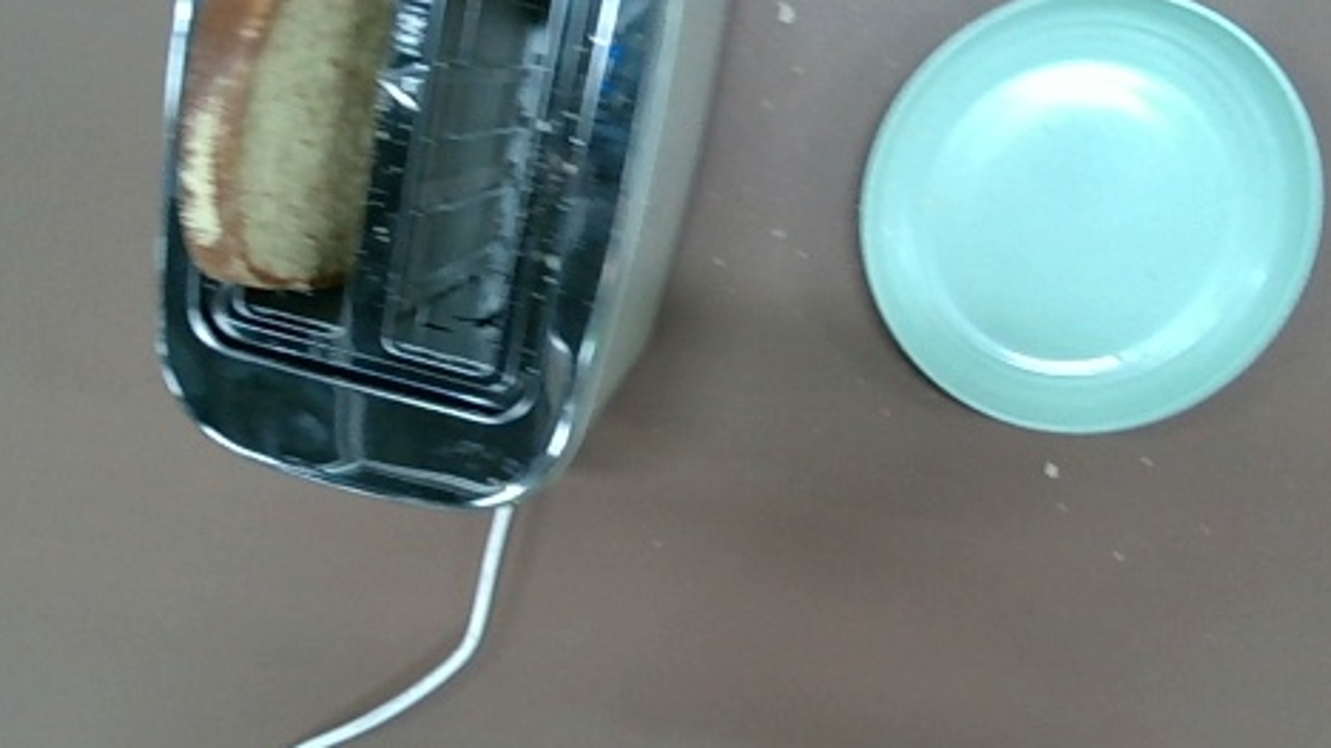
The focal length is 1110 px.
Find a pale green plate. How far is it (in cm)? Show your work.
Position in the image: (1096, 209)
Edges: (860, 209), (1323, 209)
Size in the image = 1323 − 860 = 463 px
Real size ≈ 20.2 cm
Depth = focal length × real size / size in the image = 1110 × 20.2 / 463 = 48.4 cm
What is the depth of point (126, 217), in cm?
55.5
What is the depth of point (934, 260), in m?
0.519
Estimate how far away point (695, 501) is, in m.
0.568
